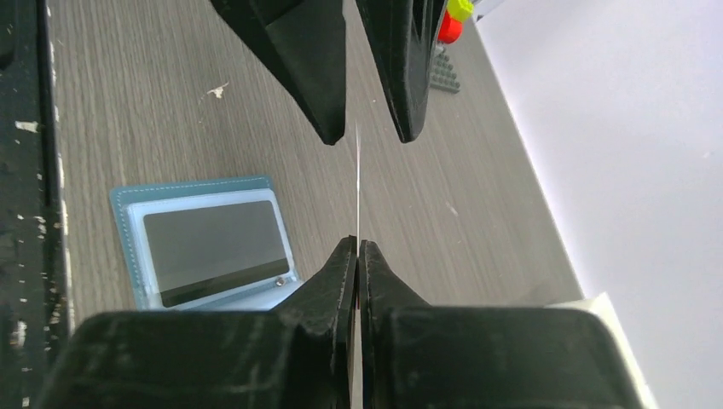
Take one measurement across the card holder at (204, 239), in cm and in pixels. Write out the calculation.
True span: about 10.0 cm
Edges: (124, 253), (288, 240)
Apparent span = sqrt((288 - 124)^2 + (253 - 240)^2) = 165 px
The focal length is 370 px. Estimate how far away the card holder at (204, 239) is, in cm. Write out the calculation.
Distance = focal length * true span / apparent span = 370 * 10.0 / 165 = 22.4 cm
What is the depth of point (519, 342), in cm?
3.2
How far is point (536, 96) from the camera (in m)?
0.716
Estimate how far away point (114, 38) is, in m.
0.243
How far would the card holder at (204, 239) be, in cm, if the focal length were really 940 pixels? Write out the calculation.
Distance = focal length * true span / apparent span = 940 * 10.0 / 165 = 57.0 cm
